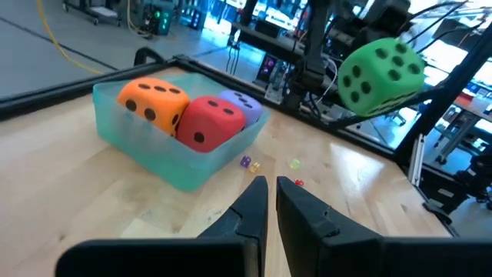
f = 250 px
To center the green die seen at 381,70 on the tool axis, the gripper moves 0.11 meters right and 0.04 meters up.
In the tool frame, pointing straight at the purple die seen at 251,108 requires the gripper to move down.
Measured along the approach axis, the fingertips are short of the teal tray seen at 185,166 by 0.17 meters.
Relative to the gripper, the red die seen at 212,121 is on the left.
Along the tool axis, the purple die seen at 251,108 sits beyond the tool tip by 0.32 meters.
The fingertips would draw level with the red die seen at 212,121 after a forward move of 0.23 meters.
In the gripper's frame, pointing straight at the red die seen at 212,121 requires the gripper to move down.
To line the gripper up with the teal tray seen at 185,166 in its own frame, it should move 0.09 meters left and 0.08 meters down.
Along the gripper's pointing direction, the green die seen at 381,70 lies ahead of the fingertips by 0.13 meters.
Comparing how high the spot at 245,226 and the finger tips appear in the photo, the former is lower.
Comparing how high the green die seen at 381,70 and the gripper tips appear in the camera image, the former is higher.
